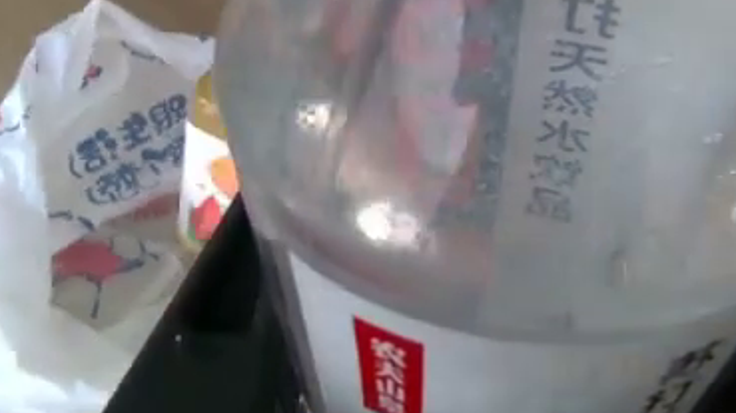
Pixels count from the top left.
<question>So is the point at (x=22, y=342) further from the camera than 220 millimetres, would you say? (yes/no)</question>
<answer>yes</answer>
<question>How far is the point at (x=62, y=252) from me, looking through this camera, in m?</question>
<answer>0.471 metres</answer>
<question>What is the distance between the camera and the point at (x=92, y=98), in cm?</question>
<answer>46.8 centimetres</answer>
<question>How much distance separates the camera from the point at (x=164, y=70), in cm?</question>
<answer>49.8 centimetres</answer>
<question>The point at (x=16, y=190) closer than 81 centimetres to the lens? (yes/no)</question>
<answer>yes</answer>
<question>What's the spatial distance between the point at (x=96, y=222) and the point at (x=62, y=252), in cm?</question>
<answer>3.0 centimetres</answer>
